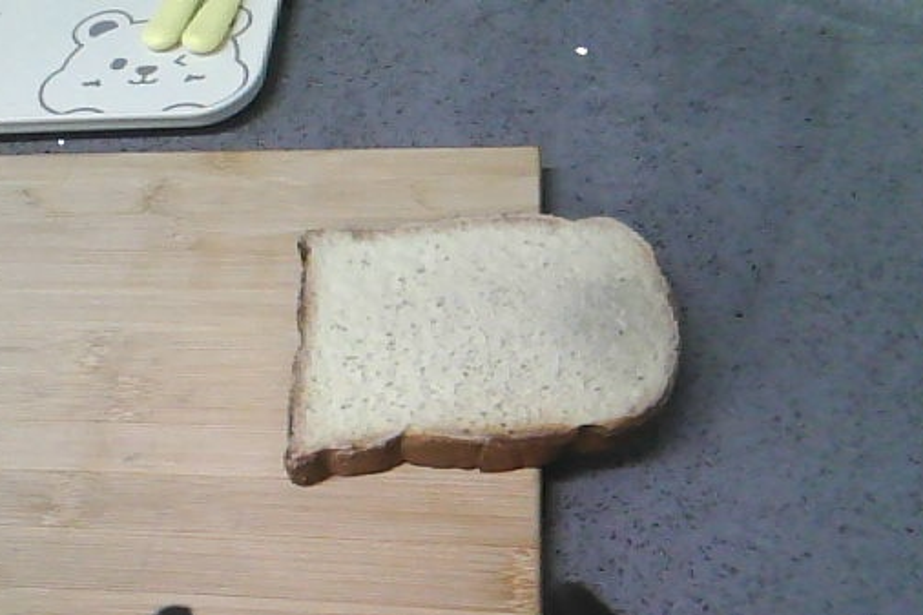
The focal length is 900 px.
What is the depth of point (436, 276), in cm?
34.2
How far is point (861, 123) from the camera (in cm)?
40.8
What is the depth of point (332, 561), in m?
0.300
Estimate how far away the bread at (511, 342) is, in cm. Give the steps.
Actual size ≈ 13.6 cm
Opposite edges: (296, 358), (678, 330)
Size in pixels = √((678 − 296)² + (358 − 330)²) = 383 px
Distance = focal length × actual size / size in pixels = 900 × 13.6 / 383 = 32.0 cm
